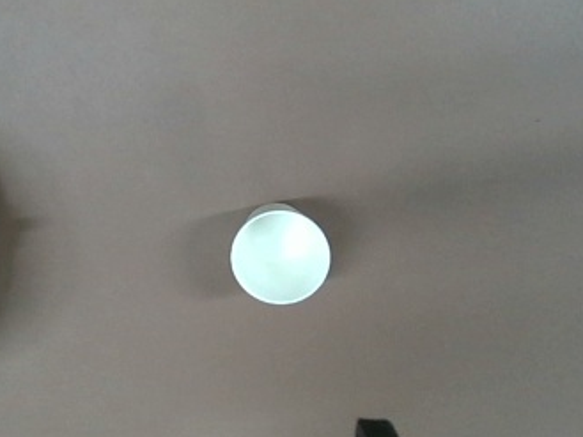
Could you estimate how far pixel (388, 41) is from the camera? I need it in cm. 59.9 centimeters
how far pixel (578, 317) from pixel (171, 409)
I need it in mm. 387 millimeters
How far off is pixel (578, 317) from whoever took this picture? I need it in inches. 26.3 inches
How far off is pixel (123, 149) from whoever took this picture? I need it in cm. 60.0 centimeters
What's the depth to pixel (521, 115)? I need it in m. 0.623 meters
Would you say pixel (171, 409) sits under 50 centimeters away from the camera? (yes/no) no
